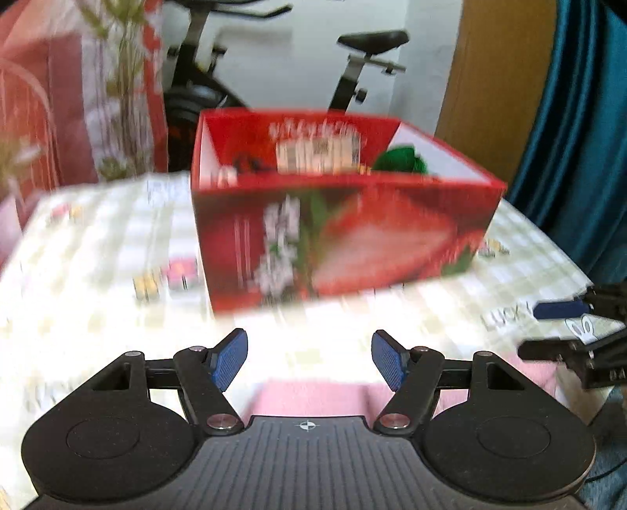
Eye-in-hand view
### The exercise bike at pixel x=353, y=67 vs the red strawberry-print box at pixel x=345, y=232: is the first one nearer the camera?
No

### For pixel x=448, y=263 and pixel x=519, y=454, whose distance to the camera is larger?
Pixel x=448, y=263, I'd say.

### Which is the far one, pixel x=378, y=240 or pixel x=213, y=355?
Pixel x=378, y=240, I'd say.

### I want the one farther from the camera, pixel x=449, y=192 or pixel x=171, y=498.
Pixel x=449, y=192, it's more distant.

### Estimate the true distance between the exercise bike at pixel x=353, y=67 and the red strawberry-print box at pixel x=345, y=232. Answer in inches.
35.1 inches or so.

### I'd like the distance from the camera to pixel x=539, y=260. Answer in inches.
The camera is 15.0 inches from pixel x=539, y=260.

